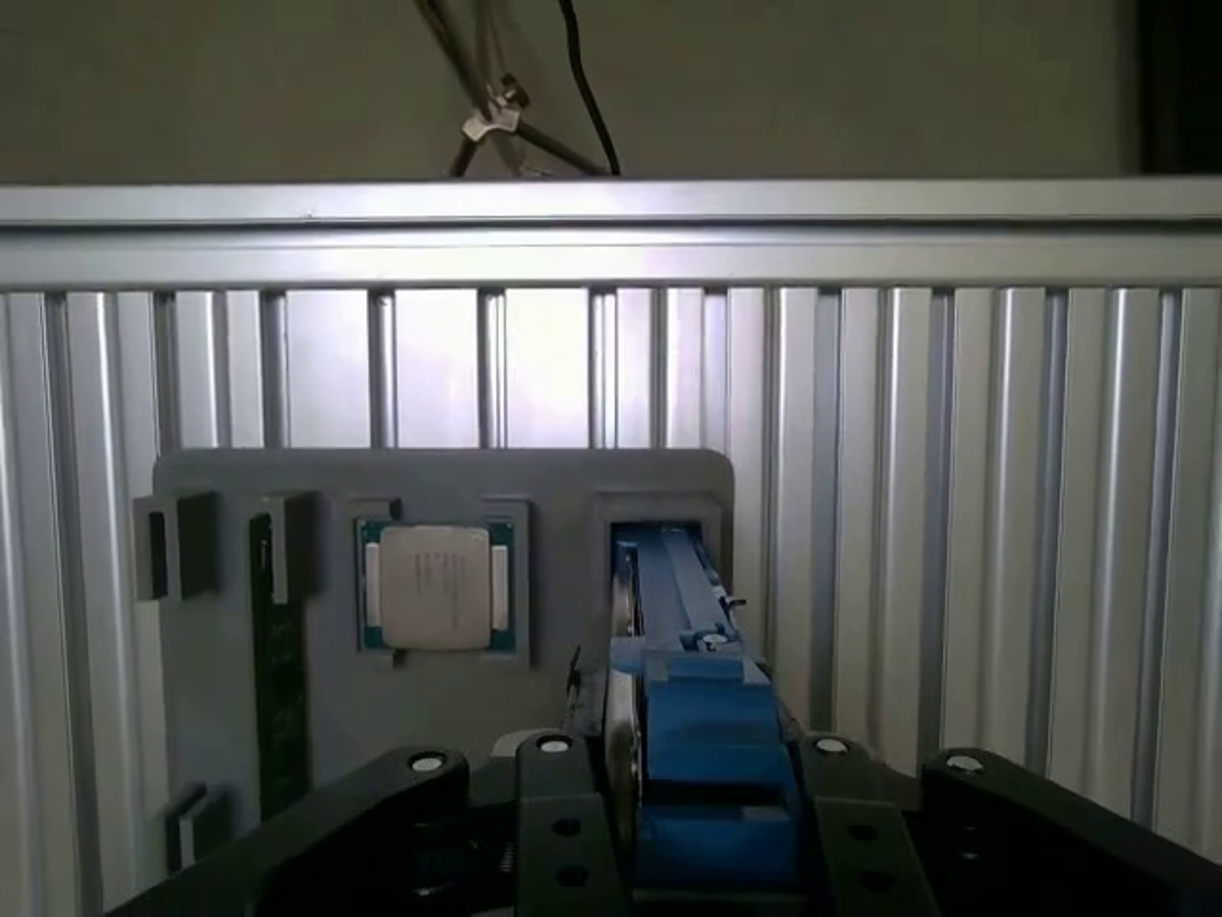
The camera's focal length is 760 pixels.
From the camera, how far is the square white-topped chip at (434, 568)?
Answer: 25.1 centimetres or so.
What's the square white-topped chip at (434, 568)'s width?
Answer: My estimate is 3.7 centimetres.
